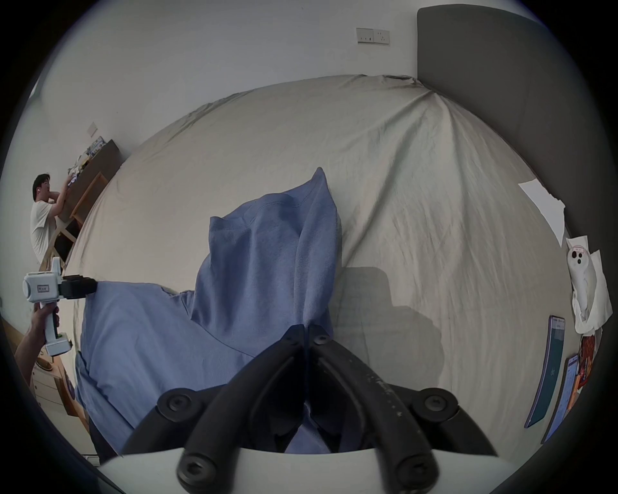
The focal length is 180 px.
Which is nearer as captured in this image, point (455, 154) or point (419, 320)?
point (419, 320)

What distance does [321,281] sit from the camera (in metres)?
0.12

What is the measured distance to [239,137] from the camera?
37.3 centimetres

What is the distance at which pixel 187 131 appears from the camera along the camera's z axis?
557 mm

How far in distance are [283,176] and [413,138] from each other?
0.26 meters

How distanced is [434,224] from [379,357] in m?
0.16

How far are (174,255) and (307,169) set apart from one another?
23.7 centimetres

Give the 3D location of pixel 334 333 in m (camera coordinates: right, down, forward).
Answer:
(0.022, 0.076, 0.148)

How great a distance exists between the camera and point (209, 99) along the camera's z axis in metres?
0.75

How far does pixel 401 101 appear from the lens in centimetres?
40.0

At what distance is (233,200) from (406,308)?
0.26 meters

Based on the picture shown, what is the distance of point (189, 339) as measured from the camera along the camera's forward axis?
154mm

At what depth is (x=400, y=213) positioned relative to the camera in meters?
0.20

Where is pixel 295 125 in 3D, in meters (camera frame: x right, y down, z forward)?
(-0.032, -0.278, 0.355)

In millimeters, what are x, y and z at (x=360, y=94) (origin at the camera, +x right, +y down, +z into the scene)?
(169, -509, 451)

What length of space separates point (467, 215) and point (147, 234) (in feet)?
1.72

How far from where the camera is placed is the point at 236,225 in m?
0.20

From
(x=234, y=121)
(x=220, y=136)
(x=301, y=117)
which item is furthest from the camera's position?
(x=234, y=121)

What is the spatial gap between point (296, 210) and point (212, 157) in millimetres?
304

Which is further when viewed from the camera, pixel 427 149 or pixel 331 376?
pixel 427 149

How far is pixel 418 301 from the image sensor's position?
0.488 ft

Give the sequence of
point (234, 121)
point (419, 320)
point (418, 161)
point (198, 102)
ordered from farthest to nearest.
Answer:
point (198, 102), point (234, 121), point (418, 161), point (419, 320)
